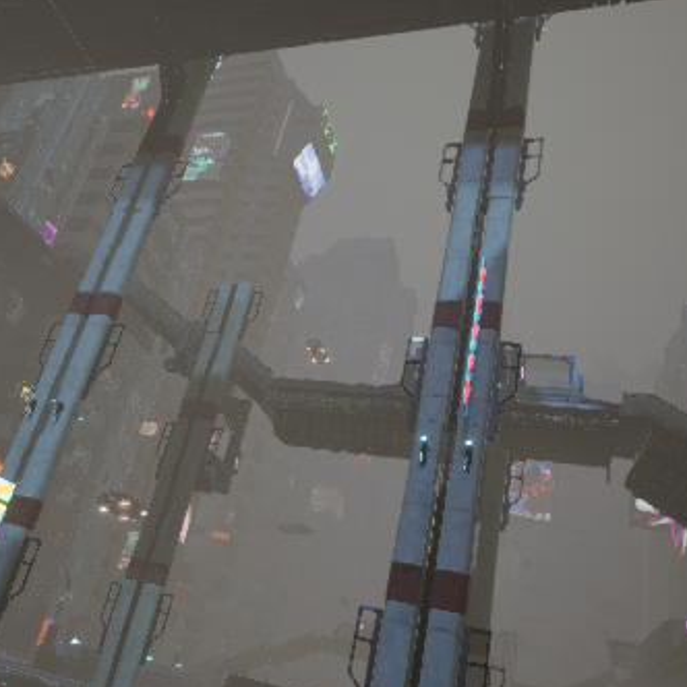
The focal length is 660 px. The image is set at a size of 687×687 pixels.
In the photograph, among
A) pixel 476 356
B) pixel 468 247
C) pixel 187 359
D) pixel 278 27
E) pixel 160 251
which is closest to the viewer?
pixel 476 356

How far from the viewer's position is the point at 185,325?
39.7 m

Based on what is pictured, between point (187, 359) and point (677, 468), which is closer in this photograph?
point (677, 468)

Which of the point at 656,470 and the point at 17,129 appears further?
the point at 17,129

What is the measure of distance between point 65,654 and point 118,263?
3144 cm

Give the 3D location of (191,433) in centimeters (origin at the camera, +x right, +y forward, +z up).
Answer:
(-850, 3556, -503)

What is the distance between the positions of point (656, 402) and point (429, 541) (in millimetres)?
17496

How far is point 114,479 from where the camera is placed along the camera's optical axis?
6784cm

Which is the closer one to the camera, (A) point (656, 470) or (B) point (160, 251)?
(A) point (656, 470)

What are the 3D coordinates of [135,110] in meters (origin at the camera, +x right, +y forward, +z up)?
(-20.76, 64.99, 22.71)

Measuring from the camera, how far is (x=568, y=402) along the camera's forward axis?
3306 centimetres

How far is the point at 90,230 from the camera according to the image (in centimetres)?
5890

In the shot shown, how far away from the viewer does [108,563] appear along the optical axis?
70.2 meters

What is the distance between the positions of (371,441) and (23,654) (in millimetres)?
39634

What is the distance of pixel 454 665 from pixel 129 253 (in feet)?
67.6

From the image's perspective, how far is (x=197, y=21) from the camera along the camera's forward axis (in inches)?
1210

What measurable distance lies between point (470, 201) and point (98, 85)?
48892 mm

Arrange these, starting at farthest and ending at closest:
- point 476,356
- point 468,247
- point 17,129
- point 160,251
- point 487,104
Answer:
point 160,251 > point 17,129 > point 487,104 > point 468,247 > point 476,356

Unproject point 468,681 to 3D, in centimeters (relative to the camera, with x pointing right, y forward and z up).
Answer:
(489, 2627, -1360)

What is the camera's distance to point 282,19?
29938 mm

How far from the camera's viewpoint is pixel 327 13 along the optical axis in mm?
29326

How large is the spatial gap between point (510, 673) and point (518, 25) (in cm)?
7403

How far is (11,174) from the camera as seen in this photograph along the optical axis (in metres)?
53.3
